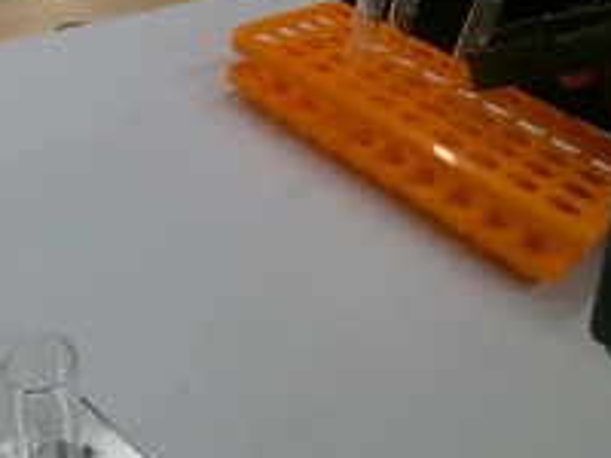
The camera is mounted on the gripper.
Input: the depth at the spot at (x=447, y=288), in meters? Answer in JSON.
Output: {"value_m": 0.359}
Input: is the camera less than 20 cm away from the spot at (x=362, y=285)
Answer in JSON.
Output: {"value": false}
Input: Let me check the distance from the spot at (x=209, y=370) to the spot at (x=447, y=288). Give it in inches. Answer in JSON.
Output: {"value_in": 5.6}
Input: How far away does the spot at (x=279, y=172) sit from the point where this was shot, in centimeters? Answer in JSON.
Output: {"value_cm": 40.0}
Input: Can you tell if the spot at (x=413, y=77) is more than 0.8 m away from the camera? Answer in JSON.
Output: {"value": false}
